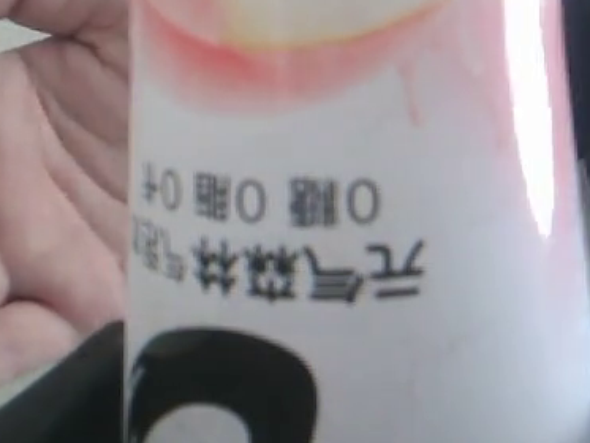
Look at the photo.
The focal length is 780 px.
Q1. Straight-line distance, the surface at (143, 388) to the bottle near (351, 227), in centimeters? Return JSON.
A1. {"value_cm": 3.1}

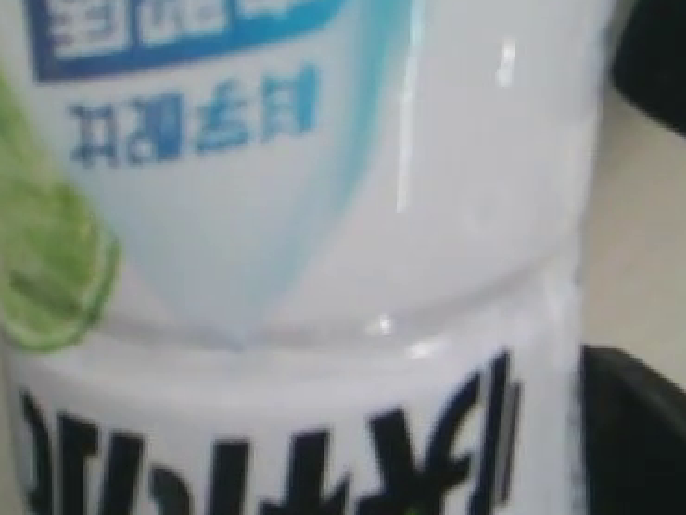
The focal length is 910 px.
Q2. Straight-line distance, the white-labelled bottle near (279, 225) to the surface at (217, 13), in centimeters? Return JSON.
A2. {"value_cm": 1.5}

